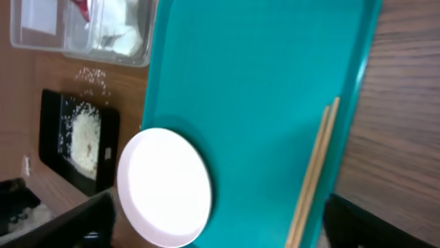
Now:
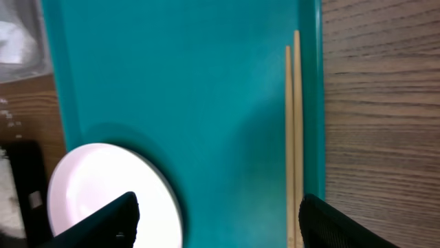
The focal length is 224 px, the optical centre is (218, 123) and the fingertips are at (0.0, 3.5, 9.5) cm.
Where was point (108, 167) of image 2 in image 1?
[167, 148]
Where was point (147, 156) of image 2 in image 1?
[198, 148]
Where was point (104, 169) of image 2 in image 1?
[163, 149]
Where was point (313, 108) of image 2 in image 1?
[333, 154]
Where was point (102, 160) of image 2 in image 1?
[164, 142]
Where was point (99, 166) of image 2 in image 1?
[160, 145]
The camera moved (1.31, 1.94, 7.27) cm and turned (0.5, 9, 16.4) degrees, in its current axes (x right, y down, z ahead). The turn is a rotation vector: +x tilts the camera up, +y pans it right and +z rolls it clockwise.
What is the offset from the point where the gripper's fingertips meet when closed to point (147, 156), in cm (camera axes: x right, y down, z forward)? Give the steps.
Same point in image 1: (198, 148)
Lens distortion: small
With the camera's turn undone = (198, 148) rotated by (-0.5, -9, -16.4) degrees = (171, 160)
Shift in x = 171 - 147 = 24 px
Pixels from centre = 171 - 218 = -47 px
Depth = (focal length × move right - pixels from centre × move ahead) / shift = (224 × 1.31 - (-47) × 7.27) / 24 = (293.44 - (-341.69)) / 24 = 635.13 / 24 = 26.5 cm
Right of the camera = (x - centre x) × depth / focal length = (147 - 218) × 26.5 / 224 = -8.4 cm
Down from the camera = (y - centre y) × depth / focal length = (156 - 123) × 26.5 / 224 = 3.9 cm
Offset = (right, down, depth) - fingertips = (-8.4, 3.9, 26.5) - (0.0, 3.5, 9.5) = (-8.4, 0.4, 17.0) cm
If I closed now, would that point be between the fingertips? no
